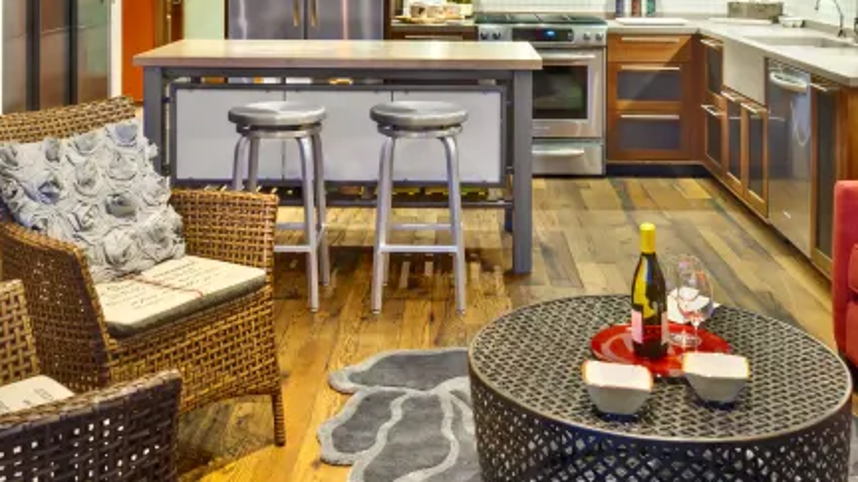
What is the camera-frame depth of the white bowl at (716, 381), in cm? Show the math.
Edge pixels: (682, 375), (750, 375)
Actual size parallel to the image plane ≈ 13.1 cm
Apparent size = 750 - 682 = 68 px
Focal length ≈ 1260 px
Distance from the camera = focal length × actual size / apparent size = 1260 × 13.1 / 68 = 242.7 cm
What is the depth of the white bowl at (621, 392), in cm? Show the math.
Edge pixels: (583, 385), (653, 385)
Actual size parallel to the image plane ≈ 12.8 cm
Apparent size = 653 - 583 = 70 px
Distance from the camera = focal length × actual size / apparent size = 1260 × 12.8 / 70 = 230.4 cm
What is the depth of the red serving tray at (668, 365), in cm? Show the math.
Edge pixels: (589, 341), (730, 350)
Actual size parallel to the image plane ≈ 29.6 cm
Apparent size = √((730 - 589)² + (350 - 341)²) = 141 px
Distance from the camera = focal length × actual size / apparent size = 1260 × 29.6 / 141 = 264.5 cm
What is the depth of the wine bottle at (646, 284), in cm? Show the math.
Edge pixels: (648, 222), (649, 361)
Actual size parallel to the image plane ≈ 29.3 cm
Apparent size = √((649 - 648)² + (361 - 222)²) = 139 px
Distance from the camera = focal length × actual size / apparent size = 1260 × 29.3 / 139 = 265.6 cm
